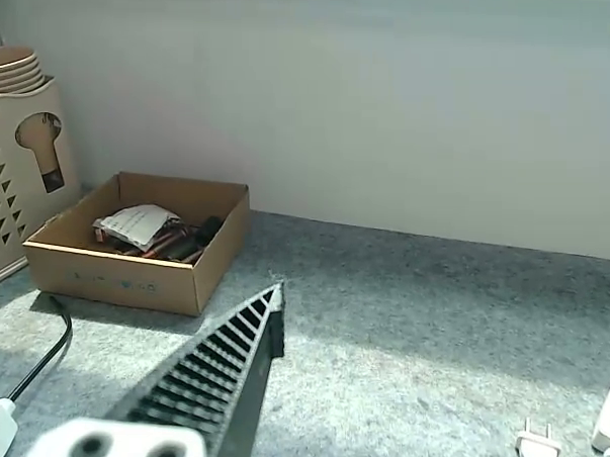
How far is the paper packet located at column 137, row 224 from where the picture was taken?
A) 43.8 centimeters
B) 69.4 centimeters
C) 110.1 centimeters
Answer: A
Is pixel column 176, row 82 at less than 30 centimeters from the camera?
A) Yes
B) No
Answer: B
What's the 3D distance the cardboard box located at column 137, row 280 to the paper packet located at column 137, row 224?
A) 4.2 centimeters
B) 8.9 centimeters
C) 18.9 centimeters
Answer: B
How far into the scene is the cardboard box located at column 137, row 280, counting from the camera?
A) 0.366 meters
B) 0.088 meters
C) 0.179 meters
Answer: A
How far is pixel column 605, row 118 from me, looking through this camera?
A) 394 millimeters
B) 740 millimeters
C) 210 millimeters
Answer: A
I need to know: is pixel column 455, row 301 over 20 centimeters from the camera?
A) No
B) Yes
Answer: B
